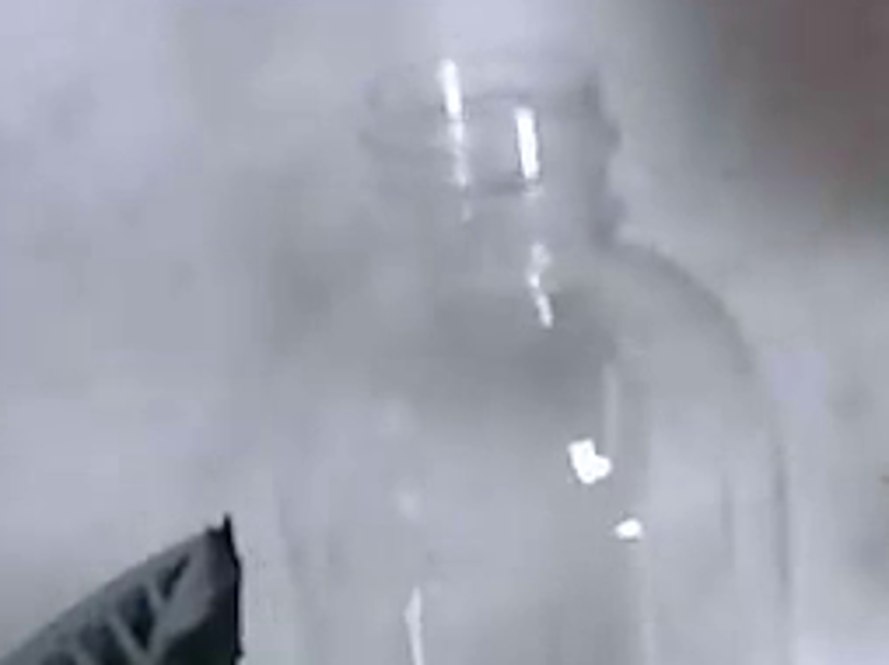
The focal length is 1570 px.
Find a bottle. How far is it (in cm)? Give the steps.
Position in the image: (530, 474)
Opposite edges: (314, 631), (786, 612)
Size in pixels = sqrt((786 - 314)^2 + (631 - 612)^2) = 472 px
Physical size: about 4.9 cm
Distance = focal length * physical size / size in pixels = 1570 * 4.9 / 472 = 16.3 cm
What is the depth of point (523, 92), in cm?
14.5
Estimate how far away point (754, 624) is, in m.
0.165
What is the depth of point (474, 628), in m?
0.163
